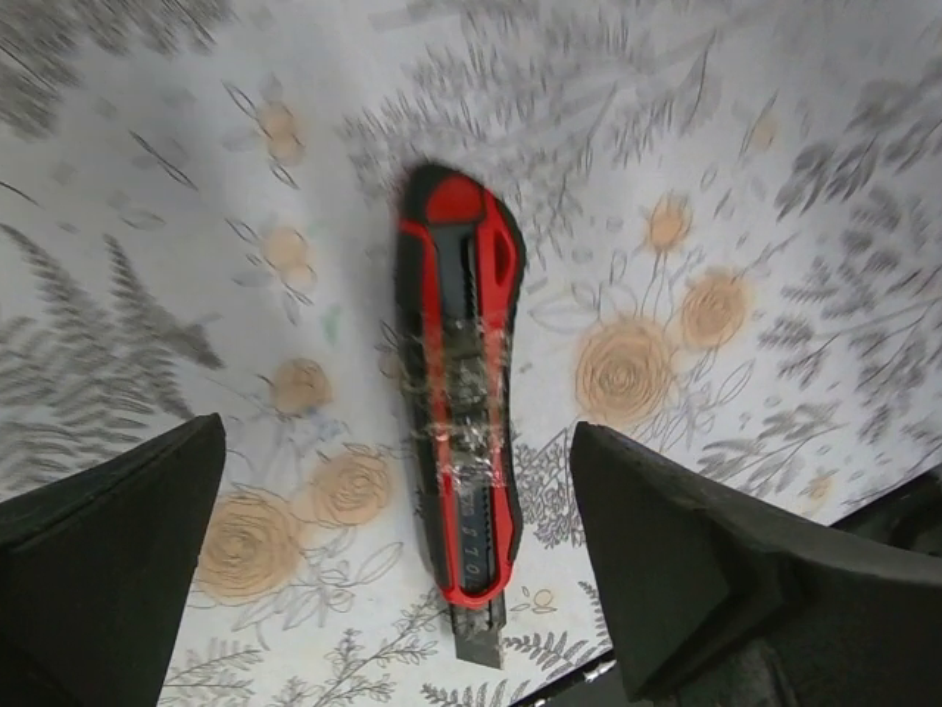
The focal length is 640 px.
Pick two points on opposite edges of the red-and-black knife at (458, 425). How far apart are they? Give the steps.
Physical span ≈ 16.3 cm
Endpoints: (456, 652), (461, 172)
Span in the image = √((461 - 456)² + (652 - 172)²) = 480 px
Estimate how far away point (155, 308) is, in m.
0.188
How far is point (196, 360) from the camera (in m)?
0.194
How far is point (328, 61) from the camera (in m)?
0.185
